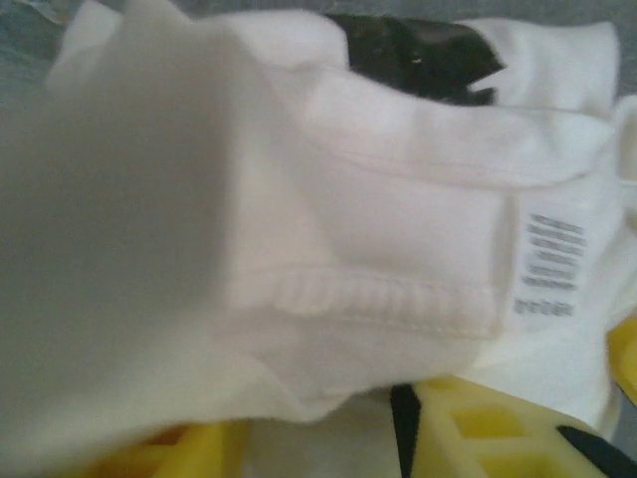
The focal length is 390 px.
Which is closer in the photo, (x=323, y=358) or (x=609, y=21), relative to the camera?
(x=323, y=358)

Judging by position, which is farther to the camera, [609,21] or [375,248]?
[609,21]

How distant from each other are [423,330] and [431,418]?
20 mm

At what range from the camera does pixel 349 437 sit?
0.292 feet

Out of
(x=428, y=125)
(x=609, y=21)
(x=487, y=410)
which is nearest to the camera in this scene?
(x=487, y=410)

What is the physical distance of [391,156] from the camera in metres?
0.090

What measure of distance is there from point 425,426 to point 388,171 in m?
0.052

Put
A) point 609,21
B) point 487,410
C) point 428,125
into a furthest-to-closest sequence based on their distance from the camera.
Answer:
point 609,21 > point 428,125 > point 487,410

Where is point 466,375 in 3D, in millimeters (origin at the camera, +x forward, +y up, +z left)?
(85, -30, -33)

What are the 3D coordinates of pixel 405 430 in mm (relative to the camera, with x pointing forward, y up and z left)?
(77, -38, -18)

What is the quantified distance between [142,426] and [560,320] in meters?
0.096

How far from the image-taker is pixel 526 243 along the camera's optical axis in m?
0.091

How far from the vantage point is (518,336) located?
0.089 metres

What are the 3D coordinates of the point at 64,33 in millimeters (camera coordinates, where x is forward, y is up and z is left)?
(83, 44, 53)

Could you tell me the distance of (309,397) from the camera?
7.8 centimetres

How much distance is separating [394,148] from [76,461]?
0.086 m

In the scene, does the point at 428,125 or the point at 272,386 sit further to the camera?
the point at 428,125

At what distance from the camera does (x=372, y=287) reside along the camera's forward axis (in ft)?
0.263

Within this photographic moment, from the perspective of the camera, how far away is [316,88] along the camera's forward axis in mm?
88

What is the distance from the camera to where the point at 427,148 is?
0.093 metres

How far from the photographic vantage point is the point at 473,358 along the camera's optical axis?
0.279 ft

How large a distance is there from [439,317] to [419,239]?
1.7 cm
